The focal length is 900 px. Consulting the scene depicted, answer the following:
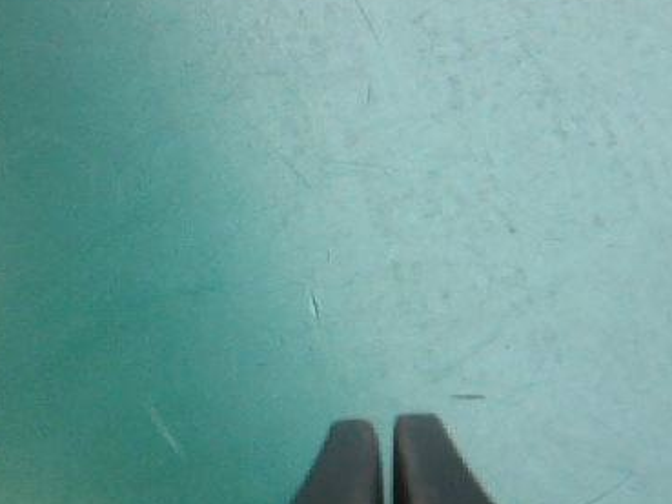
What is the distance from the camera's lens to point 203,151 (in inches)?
11.14

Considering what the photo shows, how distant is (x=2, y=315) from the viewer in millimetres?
271

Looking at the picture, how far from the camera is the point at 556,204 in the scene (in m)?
0.273

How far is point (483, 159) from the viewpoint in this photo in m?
0.278

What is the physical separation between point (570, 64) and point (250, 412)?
14.8 centimetres

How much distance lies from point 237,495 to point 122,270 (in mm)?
75

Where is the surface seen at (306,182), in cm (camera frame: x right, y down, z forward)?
(-0.9, -2.1, 27.8)

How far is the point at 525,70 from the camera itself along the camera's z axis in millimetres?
286

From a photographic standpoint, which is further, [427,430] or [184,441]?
[184,441]

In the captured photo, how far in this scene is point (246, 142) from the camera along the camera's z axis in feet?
0.929

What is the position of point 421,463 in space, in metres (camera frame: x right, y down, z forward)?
(0.010, 0.024, 0.101)

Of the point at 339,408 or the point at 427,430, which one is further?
the point at 339,408

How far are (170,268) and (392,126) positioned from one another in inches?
3.20

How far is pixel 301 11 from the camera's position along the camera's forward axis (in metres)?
0.296

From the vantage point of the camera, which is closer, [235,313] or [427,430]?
[427,430]

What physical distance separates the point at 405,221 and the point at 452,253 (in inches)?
0.69

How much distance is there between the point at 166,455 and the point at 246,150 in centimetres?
9.5

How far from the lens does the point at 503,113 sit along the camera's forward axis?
11.09 inches

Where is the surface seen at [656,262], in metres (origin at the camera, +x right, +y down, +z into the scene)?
(0.096, 0.003, 0.266)

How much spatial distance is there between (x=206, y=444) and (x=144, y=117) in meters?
0.104

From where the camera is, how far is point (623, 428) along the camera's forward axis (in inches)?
9.97
